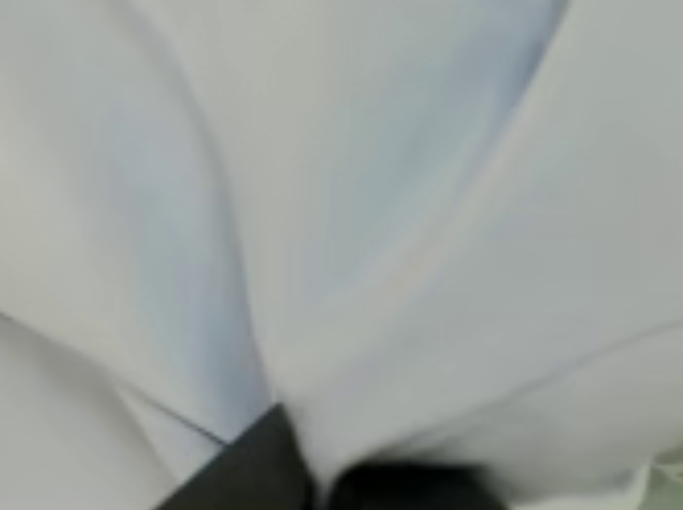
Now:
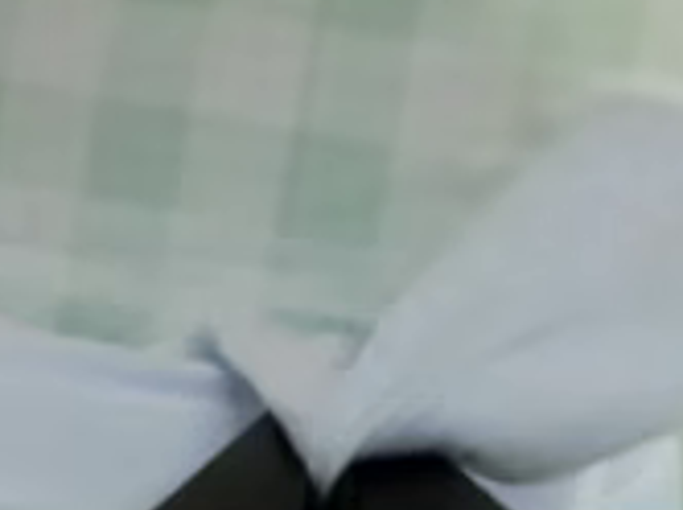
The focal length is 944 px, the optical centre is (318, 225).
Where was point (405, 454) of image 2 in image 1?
on the gripper
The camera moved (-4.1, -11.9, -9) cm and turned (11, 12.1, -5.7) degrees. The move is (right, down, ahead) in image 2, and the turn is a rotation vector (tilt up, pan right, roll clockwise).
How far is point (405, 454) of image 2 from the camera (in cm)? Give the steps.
In image 1: it moves with the camera, so can't triangulate
Estimated depth: about 15.3 cm
